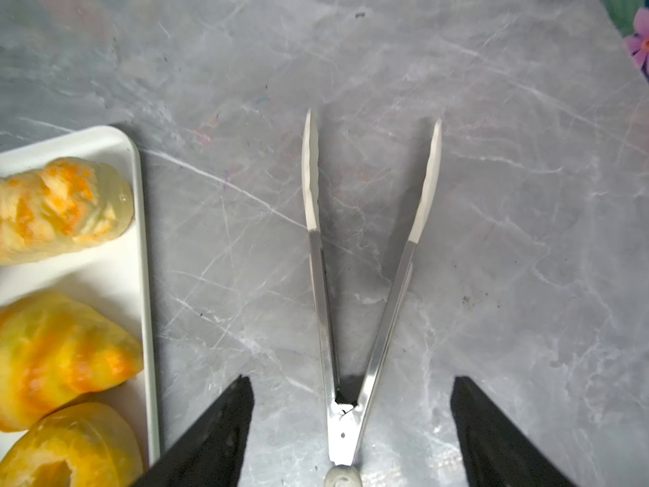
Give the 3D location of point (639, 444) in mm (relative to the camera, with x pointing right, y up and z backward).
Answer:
(200, -121, -157)

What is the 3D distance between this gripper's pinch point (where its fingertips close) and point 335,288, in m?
0.115

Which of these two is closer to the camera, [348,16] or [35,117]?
[348,16]

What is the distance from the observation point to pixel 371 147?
0.737ft

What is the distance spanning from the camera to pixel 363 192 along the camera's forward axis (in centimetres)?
21.9

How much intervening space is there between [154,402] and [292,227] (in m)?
0.152

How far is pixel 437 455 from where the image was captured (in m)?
0.177

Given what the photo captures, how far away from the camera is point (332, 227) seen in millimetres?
218

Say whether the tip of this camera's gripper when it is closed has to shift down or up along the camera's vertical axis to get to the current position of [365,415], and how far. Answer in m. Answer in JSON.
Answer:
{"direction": "down", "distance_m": 0.061}

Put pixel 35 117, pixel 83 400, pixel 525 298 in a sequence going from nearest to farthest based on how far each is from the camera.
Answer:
pixel 525 298, pixel 83 400, pixel 35 117

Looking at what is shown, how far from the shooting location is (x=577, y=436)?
164 mm

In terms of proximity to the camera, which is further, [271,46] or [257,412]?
[271,46]

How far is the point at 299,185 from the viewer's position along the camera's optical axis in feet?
0.751

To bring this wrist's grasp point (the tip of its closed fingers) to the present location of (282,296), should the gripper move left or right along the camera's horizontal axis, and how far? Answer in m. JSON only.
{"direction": "left", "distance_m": 0.039}

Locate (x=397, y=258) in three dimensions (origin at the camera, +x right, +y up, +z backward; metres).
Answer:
(0.057, -0.010, -0.205)

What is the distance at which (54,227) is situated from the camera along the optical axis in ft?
0.686

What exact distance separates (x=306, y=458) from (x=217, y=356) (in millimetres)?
92

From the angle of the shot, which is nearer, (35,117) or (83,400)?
(83,400)

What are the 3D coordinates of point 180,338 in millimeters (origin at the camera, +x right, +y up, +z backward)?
(-109, -68, -222)

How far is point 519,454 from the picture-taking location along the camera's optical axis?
2.38 inches

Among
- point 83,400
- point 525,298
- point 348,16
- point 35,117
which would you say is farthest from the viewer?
point 35,117

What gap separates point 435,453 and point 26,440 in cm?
25.1

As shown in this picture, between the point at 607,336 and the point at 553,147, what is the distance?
0.135 metres

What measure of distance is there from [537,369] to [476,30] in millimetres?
267

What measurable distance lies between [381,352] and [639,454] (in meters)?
0.171

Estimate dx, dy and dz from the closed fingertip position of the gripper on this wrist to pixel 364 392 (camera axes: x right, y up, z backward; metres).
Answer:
(0.020, -0.047, -0.091)

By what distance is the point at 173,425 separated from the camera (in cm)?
21.1
